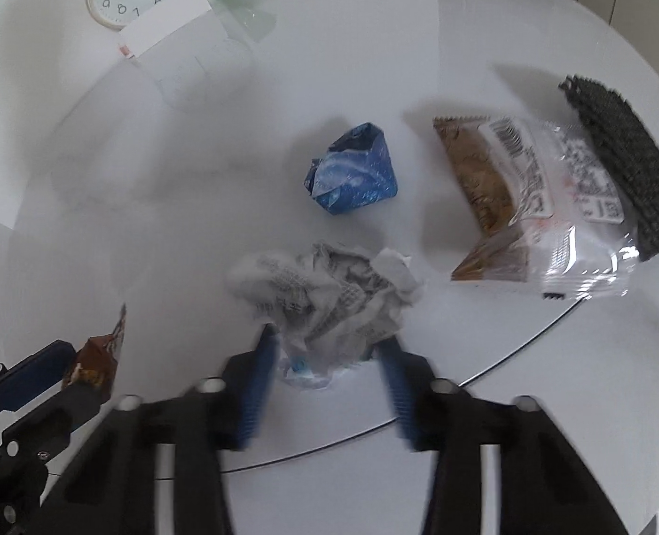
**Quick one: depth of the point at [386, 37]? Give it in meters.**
0.200 m

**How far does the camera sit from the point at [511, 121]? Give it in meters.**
0.112 m

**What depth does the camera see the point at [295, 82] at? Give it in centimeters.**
20.1 cm

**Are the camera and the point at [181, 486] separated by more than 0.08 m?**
no

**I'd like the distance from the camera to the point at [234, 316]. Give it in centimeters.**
15.0 cm

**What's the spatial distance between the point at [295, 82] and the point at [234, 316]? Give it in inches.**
7.3 in

